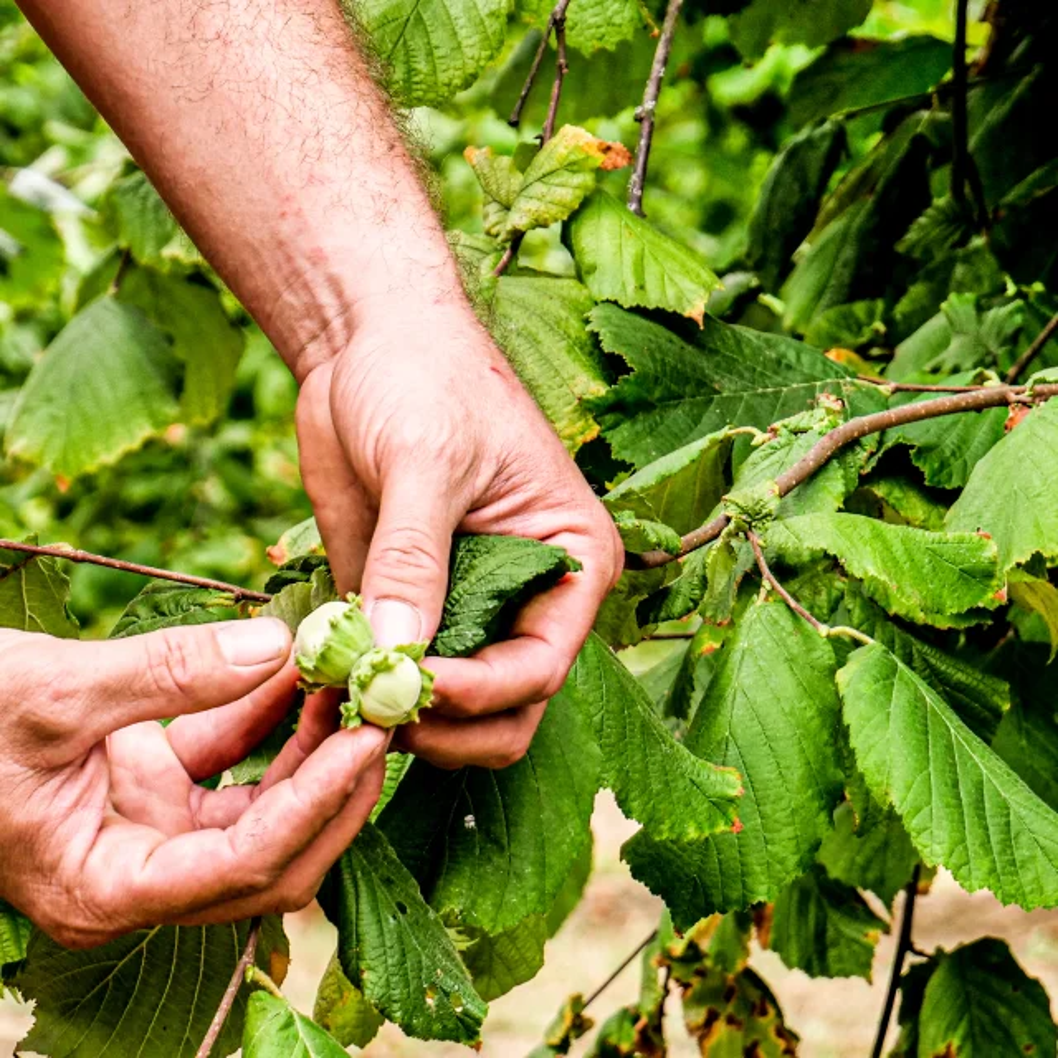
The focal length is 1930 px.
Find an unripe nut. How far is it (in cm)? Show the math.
Location: (331, 643)
Opposite edges: (306, 688), (357, 599)
Size in the image = √((357 − 306)² + (688 − 599)²) = 103 px
True size ≈ 2.5 cm
Distance = focal length × true size / size in the image = 1930 × 2.5 / 103 = 46.8 cm
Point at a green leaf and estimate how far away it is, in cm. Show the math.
Location: (771, 761)
Opposite edges: (688, 926), (804, 622)
Size in the image = √((804 − 688)² + (926 − 622)²) = 325 px
True size ≈ 9.3 cm
Distance = focal length × true size / size in the image = 1930 × 9.3 / 325 = 55.2 cm
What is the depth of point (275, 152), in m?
0.599
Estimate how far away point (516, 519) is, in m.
0.540
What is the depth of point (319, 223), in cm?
59.9
